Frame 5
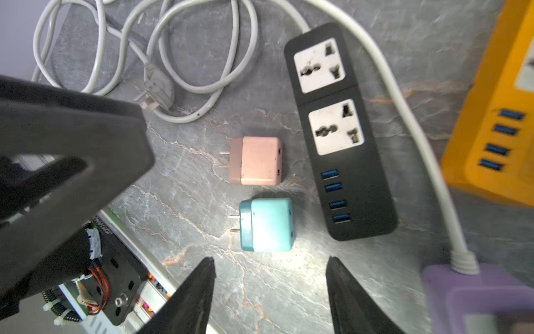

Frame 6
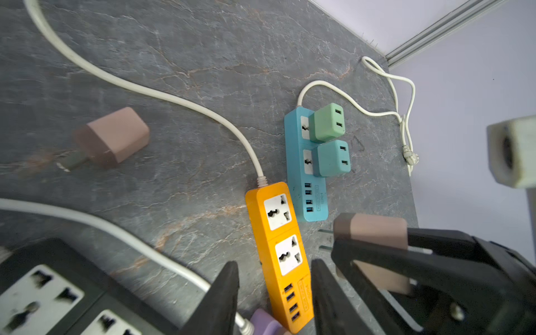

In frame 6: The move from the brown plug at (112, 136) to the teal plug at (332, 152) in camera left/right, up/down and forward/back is 204 mm right, 6 mm down and 99 mm forward.
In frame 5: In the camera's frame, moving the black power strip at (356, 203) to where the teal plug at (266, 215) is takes 66 mm left, 14 mm down and 24 mm forward.
